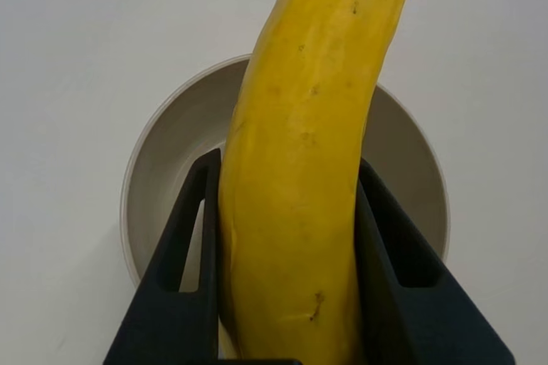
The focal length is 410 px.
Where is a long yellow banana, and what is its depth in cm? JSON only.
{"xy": [292, 156], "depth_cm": 8.1}
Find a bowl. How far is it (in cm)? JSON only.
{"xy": [189, 123], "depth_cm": 17.3}
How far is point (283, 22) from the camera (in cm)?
8.5
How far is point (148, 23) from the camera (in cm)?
20.4
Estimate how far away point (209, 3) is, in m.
0.210
